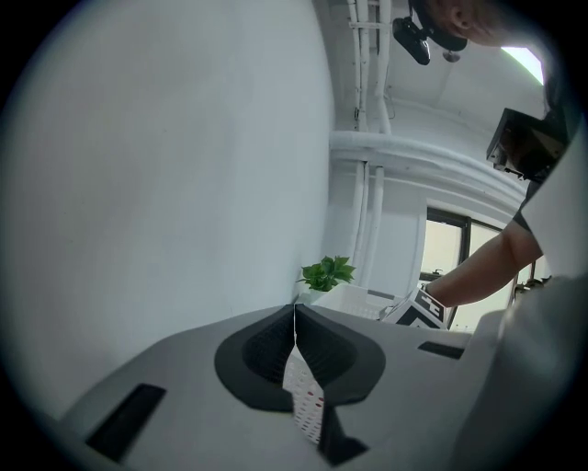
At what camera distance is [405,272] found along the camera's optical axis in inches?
48.76

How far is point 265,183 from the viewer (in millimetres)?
336

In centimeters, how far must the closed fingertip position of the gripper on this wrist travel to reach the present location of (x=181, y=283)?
18.0

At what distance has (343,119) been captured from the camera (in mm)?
1370

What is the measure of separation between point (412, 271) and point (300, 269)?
132.9cm

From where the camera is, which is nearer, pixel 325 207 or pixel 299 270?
pixel 299 270

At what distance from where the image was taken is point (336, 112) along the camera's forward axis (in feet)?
4.552

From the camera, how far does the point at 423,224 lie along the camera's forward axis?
1203 millimetres

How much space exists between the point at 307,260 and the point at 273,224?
58.7 cm

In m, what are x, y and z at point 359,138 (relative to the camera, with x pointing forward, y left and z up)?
(0.970, -0.559, 0.840)

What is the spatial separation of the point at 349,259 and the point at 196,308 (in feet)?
4.222

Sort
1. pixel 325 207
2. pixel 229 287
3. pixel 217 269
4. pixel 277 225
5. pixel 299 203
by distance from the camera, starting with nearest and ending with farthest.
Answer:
pixel 217 269 → pixel 229 287 → pixel 277 225 → pixel 299 203 → pixel 325 207

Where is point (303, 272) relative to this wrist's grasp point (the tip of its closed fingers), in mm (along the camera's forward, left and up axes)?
(618, -44, -139)

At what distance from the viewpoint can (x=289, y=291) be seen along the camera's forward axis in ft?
2.202

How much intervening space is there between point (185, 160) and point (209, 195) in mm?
63

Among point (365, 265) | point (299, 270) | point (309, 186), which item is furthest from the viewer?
point (365, 265)

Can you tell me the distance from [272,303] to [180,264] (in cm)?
39.4

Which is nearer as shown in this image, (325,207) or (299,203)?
(299,203)

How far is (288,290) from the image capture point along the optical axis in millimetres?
659

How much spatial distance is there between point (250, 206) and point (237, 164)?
0.094m

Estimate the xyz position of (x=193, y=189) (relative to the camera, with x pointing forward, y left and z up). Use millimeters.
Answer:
(164, 141, 67)

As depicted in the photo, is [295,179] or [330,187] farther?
[330,187]

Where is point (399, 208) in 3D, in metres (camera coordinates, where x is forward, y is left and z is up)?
(1.294, -1.155, 0.315)

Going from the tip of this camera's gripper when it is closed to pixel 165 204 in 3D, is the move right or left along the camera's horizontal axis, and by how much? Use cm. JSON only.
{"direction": "left", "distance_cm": 16.5}

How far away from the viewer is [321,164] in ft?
2.962

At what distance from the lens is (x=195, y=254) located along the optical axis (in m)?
0.184

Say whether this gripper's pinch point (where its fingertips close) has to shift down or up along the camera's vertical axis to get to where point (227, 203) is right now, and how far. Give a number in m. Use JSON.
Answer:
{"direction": "up", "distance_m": 0.113}
